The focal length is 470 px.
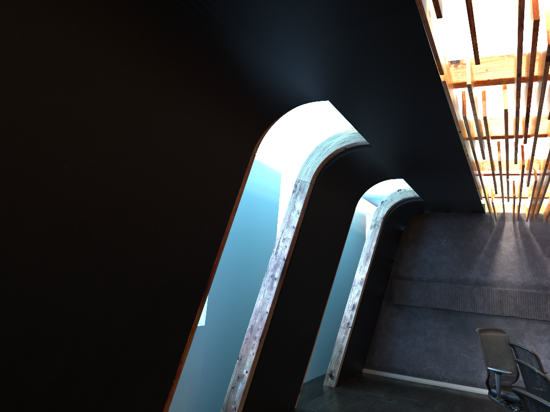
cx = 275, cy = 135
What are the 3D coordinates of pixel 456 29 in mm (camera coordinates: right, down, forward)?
(1372, -802, 3554)

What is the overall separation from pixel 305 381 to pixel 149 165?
6.25 m

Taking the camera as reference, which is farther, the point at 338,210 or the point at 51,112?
the point at 338,210

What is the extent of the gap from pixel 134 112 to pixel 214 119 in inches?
29.2

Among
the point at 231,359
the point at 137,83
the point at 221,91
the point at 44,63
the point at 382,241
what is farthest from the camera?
the point at 382,241

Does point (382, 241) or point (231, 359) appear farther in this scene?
point (382, 241)

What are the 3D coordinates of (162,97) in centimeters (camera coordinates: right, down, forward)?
(-69, -23, 289)

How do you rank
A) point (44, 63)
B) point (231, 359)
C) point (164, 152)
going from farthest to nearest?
point (231, 359)
point (164, 152)
point (44, 63)

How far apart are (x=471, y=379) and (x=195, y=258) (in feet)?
22.7

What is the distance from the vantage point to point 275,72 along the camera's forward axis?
329 cm

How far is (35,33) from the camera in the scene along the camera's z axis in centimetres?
213

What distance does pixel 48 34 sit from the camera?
218 cm

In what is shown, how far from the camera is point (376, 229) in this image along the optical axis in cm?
794

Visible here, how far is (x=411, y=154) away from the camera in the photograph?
5.11 m

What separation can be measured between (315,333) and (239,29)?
473 cm

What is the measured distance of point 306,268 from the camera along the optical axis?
17.9ft

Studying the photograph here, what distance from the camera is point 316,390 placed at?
7.21 m

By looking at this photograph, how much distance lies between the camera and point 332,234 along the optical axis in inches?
235

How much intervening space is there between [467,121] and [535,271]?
19.8ft

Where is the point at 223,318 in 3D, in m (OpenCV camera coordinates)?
(-0.61, 2.18, 5.60)

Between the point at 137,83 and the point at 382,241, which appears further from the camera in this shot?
the point at 382,241

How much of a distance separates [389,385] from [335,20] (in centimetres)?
743

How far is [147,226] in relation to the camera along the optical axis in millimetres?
3026
